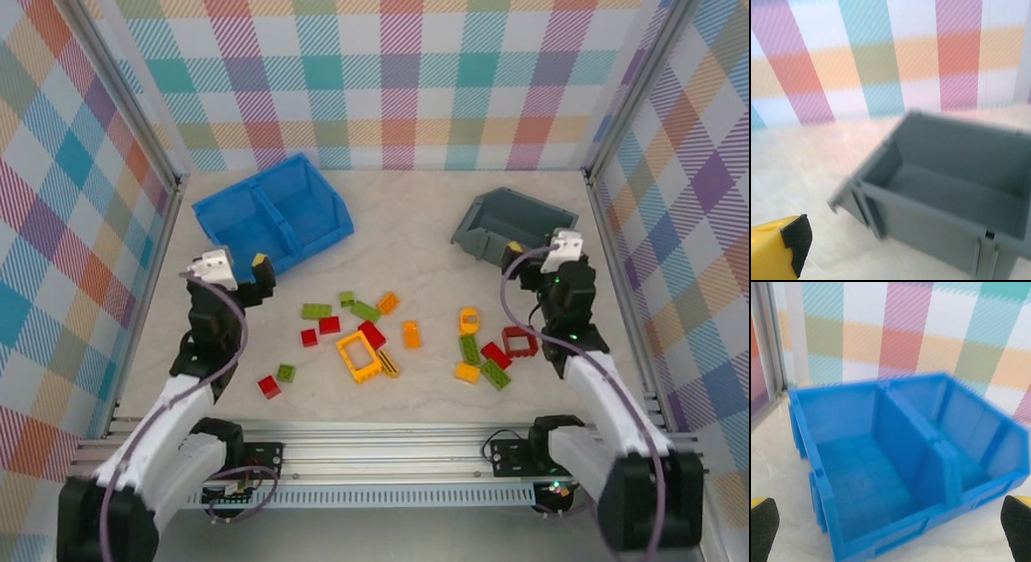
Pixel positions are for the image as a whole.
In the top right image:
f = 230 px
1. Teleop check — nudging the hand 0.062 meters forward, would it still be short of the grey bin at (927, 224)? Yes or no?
yes
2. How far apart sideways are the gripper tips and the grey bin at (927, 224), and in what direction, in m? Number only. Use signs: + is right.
0.006
